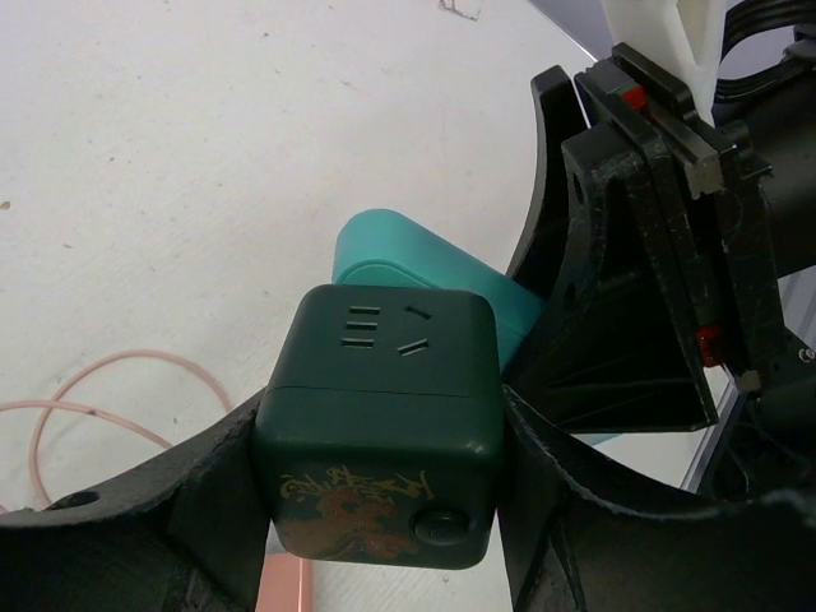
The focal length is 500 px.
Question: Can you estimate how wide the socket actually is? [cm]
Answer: 5.3

